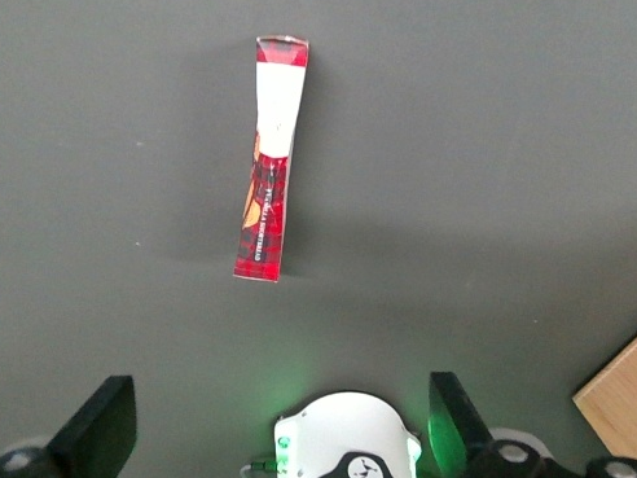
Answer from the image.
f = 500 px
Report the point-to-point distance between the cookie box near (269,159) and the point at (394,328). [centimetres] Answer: 28.1
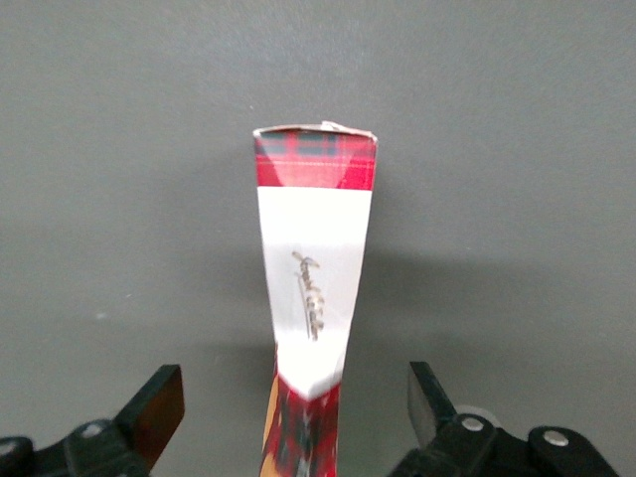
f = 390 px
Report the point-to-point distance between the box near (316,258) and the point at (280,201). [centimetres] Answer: 2.3
